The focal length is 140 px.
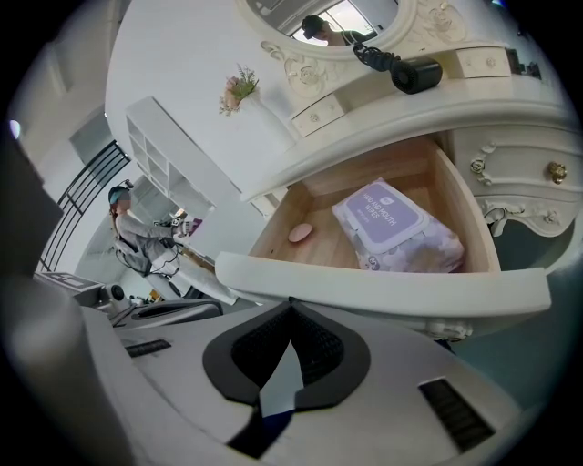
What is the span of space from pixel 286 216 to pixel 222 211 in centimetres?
87.4

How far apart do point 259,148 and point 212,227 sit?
0.645 m

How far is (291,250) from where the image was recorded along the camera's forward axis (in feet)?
0.946

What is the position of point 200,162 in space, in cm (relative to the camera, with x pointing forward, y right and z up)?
(87.4, -69.5, 53.8)

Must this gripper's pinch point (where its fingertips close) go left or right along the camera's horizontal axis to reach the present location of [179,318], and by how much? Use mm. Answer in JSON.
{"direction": "left", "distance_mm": 83}

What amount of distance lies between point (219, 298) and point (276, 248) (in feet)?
4.091

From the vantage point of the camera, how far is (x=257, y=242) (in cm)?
26.0

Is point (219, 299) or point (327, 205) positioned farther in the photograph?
point (219, 299)

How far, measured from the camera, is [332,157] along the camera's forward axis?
7.37 inches

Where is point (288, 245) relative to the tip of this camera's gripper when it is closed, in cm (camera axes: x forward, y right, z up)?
(19.4, 0.0, 2.5)

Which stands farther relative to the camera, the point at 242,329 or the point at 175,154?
the point at 175,154

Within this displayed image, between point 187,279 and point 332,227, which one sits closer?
point 332,227

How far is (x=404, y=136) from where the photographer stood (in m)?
0.124

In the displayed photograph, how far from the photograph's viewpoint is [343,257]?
20.5 centimetres

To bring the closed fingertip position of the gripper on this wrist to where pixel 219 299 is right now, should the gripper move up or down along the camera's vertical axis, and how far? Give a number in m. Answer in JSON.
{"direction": "down", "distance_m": 0.603}

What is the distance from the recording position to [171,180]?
1.010 metres

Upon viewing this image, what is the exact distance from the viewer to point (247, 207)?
115.2 centimetres

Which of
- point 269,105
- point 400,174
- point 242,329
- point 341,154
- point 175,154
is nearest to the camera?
point 242,329

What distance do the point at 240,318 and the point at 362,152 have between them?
0.762ft

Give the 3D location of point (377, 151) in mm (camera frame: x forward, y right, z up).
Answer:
(197, 150, 142)

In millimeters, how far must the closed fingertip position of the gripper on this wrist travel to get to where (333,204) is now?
254

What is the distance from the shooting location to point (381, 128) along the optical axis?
130 mm

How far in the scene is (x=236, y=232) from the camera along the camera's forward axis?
42.42 inches

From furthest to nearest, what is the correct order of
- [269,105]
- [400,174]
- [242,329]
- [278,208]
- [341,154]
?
[269,105], [278,208], [400,174], [341,154], [242,329]

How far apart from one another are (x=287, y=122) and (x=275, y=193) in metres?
0.285

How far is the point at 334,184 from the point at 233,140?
0.762 meters

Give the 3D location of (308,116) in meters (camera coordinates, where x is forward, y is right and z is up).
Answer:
(0.364, 0.054, 0.377)
